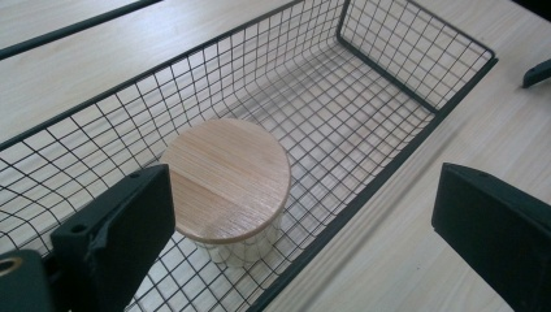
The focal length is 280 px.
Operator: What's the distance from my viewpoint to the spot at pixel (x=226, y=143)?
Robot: 14.8 cm
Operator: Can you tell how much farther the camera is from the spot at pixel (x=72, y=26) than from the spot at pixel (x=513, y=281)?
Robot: 6.5 cm
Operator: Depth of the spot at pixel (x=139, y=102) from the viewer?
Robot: 26.5 cm
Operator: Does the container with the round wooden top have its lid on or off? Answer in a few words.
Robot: The lid is on
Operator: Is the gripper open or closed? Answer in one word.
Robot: Open
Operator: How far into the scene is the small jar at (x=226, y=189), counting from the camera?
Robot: 13.5 cm
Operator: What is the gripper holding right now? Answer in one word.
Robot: Nothing
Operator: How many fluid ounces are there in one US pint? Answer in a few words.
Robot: 16 fluid ounces
